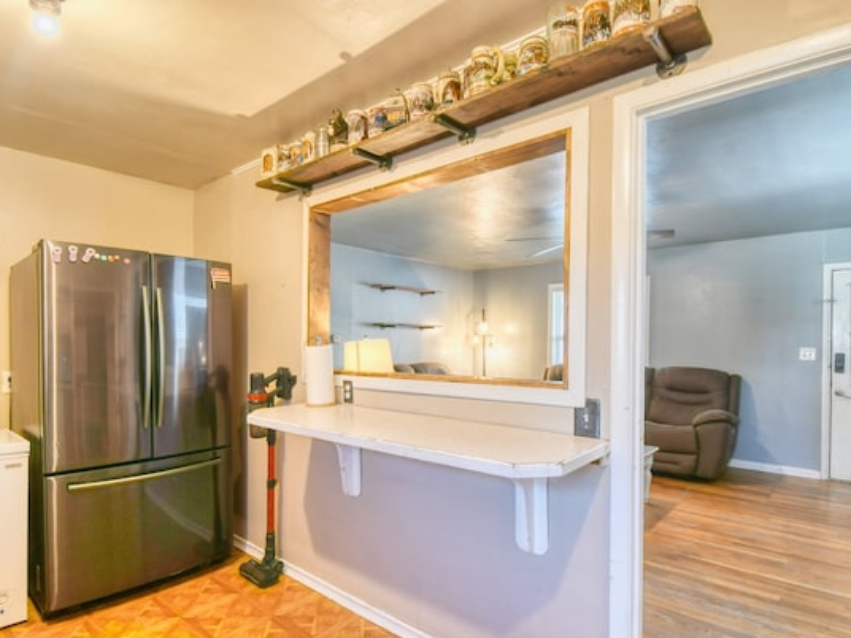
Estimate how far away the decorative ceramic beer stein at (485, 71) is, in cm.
161.1
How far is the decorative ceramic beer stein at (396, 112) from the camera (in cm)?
191.1
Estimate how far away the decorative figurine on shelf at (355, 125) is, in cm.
203.3
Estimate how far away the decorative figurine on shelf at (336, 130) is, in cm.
215.8
